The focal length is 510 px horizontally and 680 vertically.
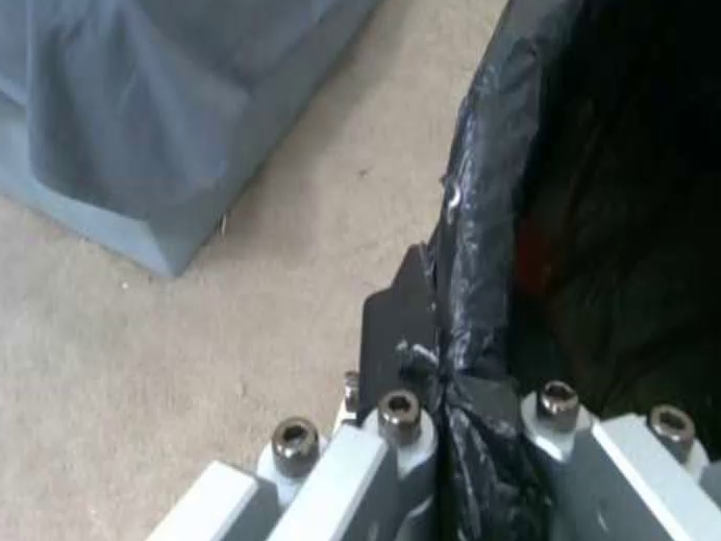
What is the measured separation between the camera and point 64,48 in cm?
38.7

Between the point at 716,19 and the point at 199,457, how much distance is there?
453mm

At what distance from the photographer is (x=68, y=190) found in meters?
0.435

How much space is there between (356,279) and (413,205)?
10.1 centimetres

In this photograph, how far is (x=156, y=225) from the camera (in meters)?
0.532

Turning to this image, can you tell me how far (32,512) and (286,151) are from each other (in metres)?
0.408

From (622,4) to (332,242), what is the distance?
45.7cm

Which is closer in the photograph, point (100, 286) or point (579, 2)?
point (579, 2)

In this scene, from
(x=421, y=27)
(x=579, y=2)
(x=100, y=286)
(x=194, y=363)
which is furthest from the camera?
(x=421, y=27)

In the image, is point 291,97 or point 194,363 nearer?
point 194,363

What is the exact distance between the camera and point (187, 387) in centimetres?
51.7

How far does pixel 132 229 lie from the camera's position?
0.550m

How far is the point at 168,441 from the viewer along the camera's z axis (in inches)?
19.19

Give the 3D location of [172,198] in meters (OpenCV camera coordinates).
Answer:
(-0.172, -0.049, 0.474)

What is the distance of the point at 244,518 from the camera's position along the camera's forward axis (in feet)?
0.259

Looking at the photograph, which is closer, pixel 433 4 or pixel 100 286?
pixel 100 286

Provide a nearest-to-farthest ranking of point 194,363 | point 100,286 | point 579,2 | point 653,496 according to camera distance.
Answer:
point 653,496
point 579,2
point 194,363
point 100,286

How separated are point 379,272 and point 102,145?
0.279 m

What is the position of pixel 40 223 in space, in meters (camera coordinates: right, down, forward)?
(-0.418, -0.046, 0.676)

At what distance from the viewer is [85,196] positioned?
0.445 m

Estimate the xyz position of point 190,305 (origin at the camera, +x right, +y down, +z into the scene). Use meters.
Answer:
(-0.188, 0.030, 0.569)

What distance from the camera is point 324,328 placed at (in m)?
0.528

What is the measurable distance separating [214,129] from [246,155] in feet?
0.518
